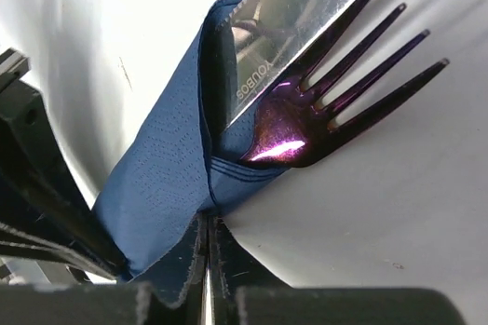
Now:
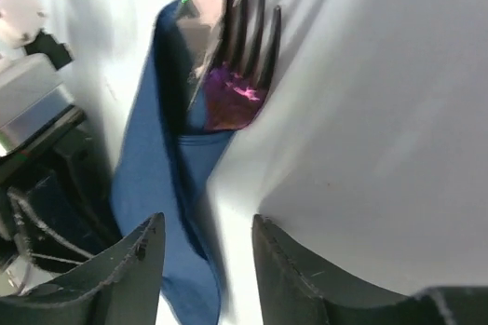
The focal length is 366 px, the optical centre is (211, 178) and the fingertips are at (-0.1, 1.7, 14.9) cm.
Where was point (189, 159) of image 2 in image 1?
[217, 189]
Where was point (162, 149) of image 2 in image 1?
[193, 165]
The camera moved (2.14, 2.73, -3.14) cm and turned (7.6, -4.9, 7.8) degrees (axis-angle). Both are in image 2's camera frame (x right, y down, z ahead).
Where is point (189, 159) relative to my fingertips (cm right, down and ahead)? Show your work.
Same point in image 1: (217, 189)
Lens distortion: small
Without the rotation = (217, 189) rotated by (-7.6, 4.9, -7.8) degrees = (253, 235)
Parallax in y = 235 − 159 = 76 px
Pixels from centre = 235 − 178 = 57 px
Depth = (focal length × move down − pixels from centre × move ahead) ÷ parallax = (366 × 2.73 − 57 × (-3.14)) ÷ 76 = (999.18 − (-178.98)) ÷ 76 = 1178.16 ÷ 76 = 15.5 cm
Right of the camera = (x − centre x) × depth ÷ focal length = (189 − 211) × 15.5 ÷ 366 = -0.9 cm
Down from the camera = (y − centre y) × depth ÷ focal length = (159 − 178) × 15.5 ÷ 366 = -0.8 cm
Offset = (right, down, depth) − fingertips = (-0.9, -0.8, 15.5) − (-0.1, 1.7, 14.9) = (-0.8, -2.5, 0.6) cm
Between the fingers? no
